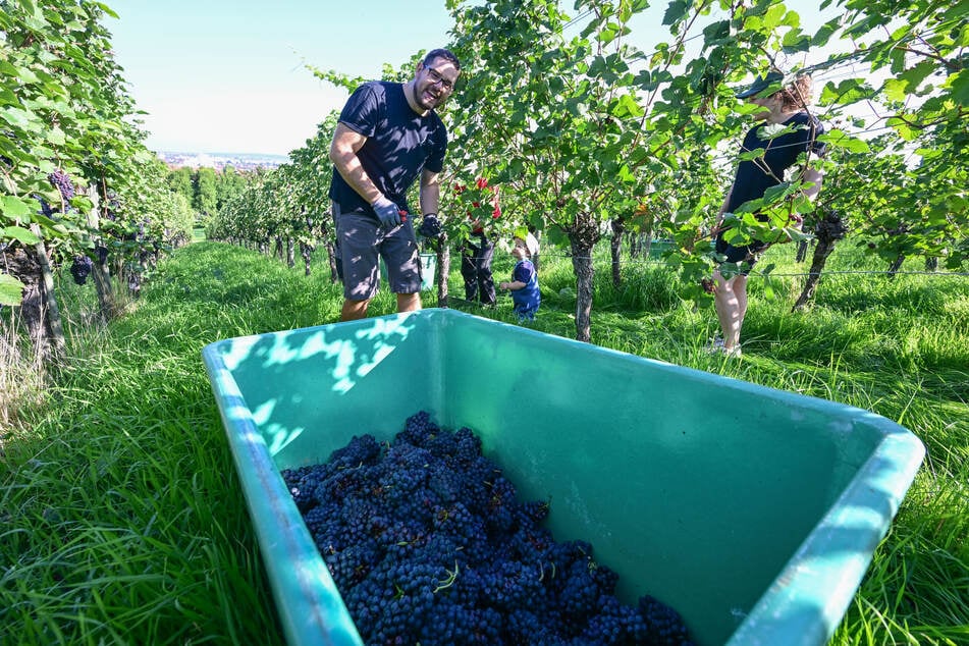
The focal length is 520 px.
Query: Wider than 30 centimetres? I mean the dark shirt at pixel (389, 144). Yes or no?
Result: Yes.
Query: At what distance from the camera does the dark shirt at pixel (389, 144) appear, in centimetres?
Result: ~249 centimetres.
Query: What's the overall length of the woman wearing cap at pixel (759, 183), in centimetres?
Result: ~148 centimetres.
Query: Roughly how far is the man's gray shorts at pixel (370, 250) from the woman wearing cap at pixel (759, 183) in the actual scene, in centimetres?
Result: ~208 centimetres.
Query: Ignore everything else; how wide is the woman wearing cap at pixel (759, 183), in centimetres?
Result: ~42 centimetres.
